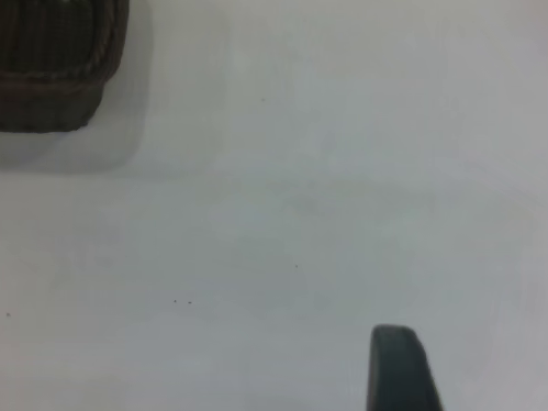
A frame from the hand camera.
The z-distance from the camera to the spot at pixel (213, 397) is 42.7 cm.
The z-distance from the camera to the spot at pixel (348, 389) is 43.8 cm.
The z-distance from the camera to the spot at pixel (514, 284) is 49.0 cm.
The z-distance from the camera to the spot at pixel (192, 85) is 56.5 cm.
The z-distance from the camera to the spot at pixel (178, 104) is 55.2 cm.
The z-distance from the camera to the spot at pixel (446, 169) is 54.1 cm.
